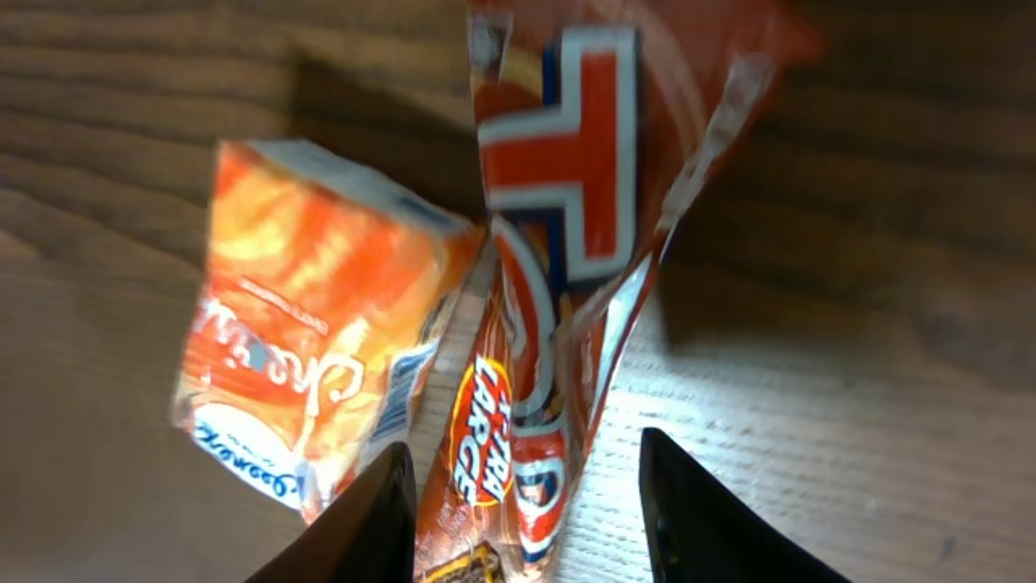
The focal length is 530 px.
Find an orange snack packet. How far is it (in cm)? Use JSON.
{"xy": [340, 261], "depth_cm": 9.2}
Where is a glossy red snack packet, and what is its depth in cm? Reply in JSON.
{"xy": [620, 83], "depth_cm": 6.4}
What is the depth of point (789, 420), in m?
0.107
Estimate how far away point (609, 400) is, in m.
0.118
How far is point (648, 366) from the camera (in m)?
0.113
